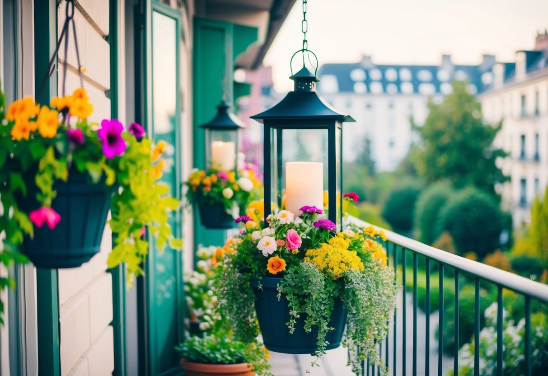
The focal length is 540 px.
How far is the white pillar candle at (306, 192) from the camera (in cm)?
203.3
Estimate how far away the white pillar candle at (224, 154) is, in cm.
364.6
